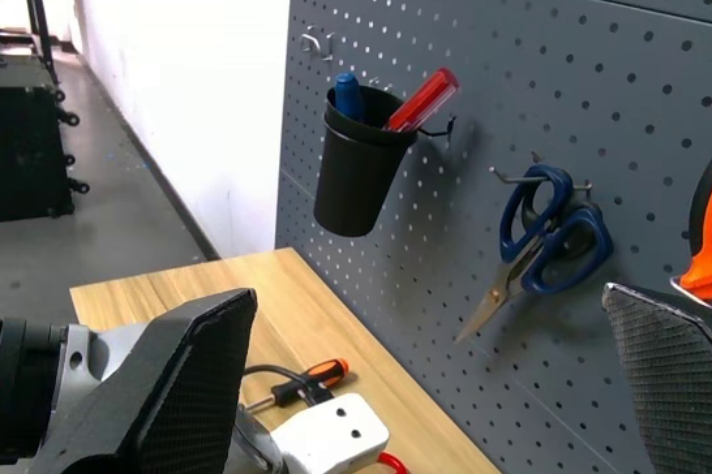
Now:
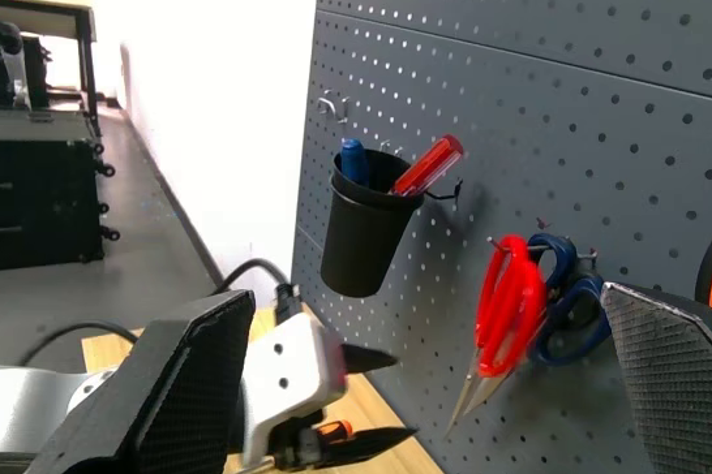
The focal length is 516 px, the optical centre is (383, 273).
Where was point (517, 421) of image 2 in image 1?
[509, 350]
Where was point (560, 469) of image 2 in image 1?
[551, 393]
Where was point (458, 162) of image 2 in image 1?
[452, 96]
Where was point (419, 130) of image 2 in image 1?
[409, 66]
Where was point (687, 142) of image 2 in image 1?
[685, 69]
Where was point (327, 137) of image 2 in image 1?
[312, 76]
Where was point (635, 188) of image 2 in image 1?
[631, 117]
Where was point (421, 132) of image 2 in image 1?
[412, 67]
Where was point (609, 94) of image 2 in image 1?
[608, 22]
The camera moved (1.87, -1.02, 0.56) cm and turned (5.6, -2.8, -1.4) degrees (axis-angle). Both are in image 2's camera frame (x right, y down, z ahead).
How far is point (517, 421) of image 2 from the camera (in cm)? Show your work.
In image 1: (509, 350)
Lens distortion: small
Corrected for the turn = (509, 350) rotated by (-5.6, 2.8, 1.4) degrees = (536, 407)
Shift in x = 536 - 517 = 19 px
Pixels from centre = 536 - 383 = 153 px
Depth = (focal length * move right - pixels from centre * move ahead) / shift = (516 * 1.87 - 153 * 0.56) / 19 = (964.92 - 85.68) / 19 = 879.24 / 19 = 46.3 cm
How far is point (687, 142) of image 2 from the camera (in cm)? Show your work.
In image 1: (685, 69)
Lens distortion: small
Corrected for the turn = (685, 69) rotated by (-5.6, 2.8, 1.4) degrees = (714, 128)
Shift in x = 714 - 687 = 27 px
Pixels from centre = 714 - 383 = 331 px
Depth = (focal length * move right - pixels from centre * move ahead) / shift = (516 * 1.87 - 331 * 0.56) / 27 = (964.92 - 185.36) / 27 = 779.56 / 27 = 28.9 cm
